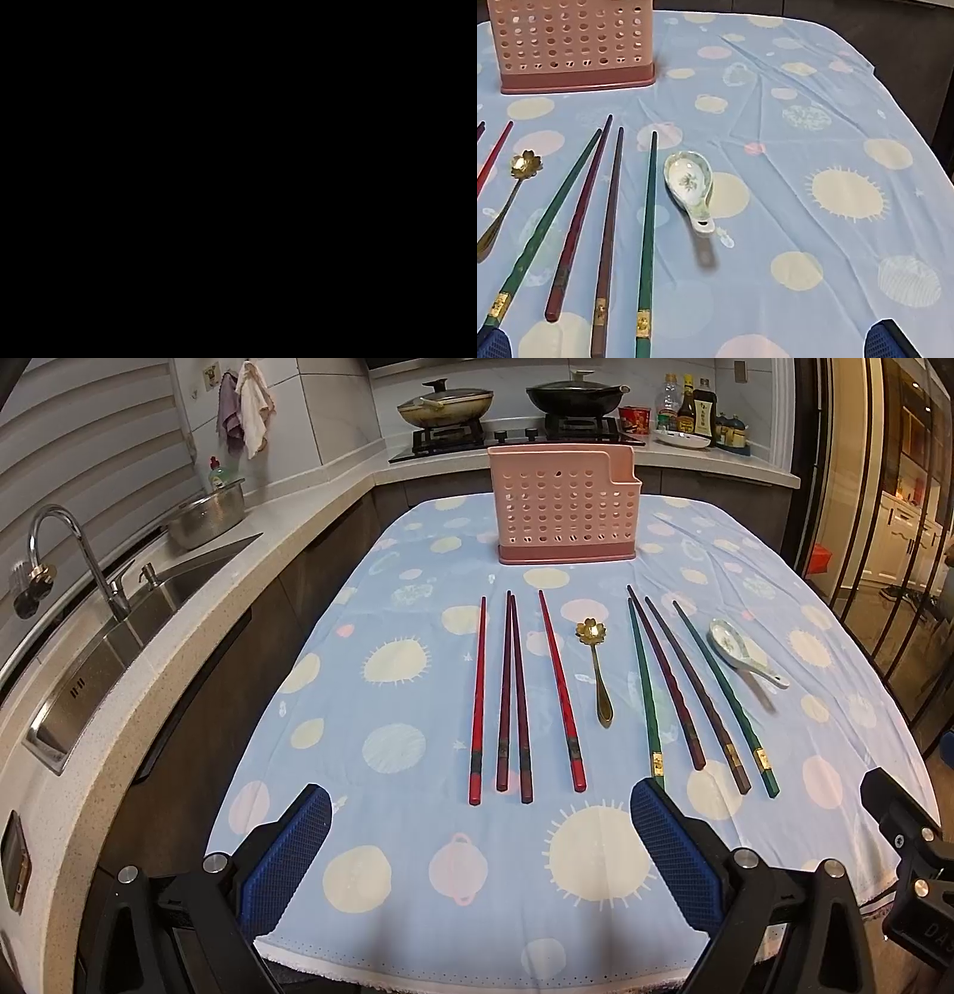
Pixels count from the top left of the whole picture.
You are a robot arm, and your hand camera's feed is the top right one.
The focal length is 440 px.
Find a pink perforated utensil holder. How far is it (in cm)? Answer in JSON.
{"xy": [573, 27], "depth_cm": 43.1}
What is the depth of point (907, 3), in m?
0.91
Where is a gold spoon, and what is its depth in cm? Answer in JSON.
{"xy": [503, 202], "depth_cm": 32.3}
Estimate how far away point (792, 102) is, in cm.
45.7
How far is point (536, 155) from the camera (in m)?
0.37
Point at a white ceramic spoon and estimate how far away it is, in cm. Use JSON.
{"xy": [691, 189], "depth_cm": 33.6}
